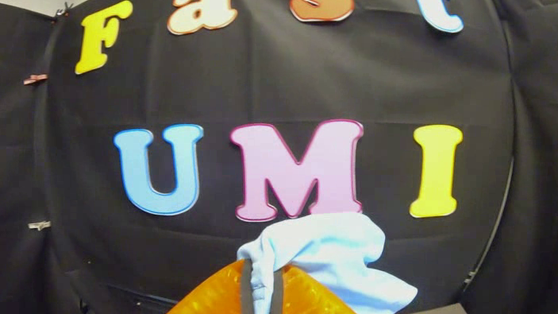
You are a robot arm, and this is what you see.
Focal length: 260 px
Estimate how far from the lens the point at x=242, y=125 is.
26.8 in
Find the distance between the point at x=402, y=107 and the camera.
24.8 in
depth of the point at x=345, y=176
25.9 in
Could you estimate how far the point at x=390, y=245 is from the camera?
25.6 in
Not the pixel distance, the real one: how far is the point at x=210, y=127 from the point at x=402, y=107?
20.7 in
